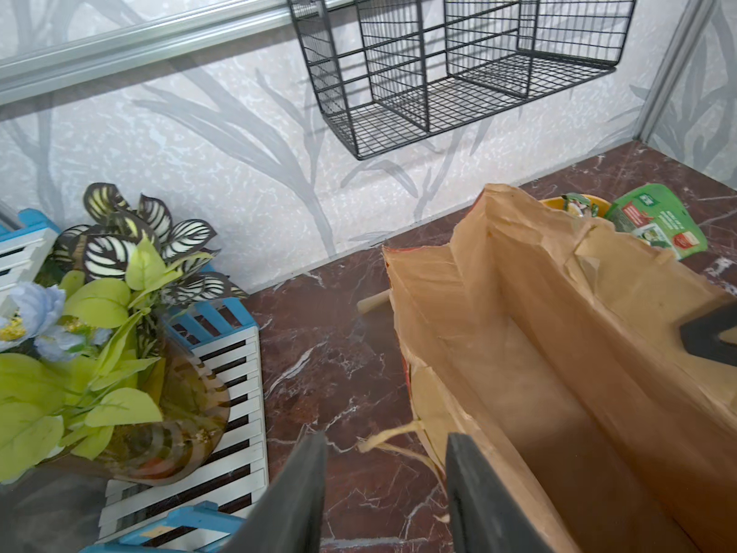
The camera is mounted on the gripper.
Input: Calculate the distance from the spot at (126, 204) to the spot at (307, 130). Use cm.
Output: 27.0
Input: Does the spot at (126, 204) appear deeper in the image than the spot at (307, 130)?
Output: no
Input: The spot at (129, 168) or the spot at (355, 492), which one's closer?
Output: spot at (355, 492)
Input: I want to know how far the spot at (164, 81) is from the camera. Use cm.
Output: 40.3
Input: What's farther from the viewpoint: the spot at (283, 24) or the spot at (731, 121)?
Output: spot at (731, 121)
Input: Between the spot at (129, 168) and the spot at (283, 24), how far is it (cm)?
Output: 28.3
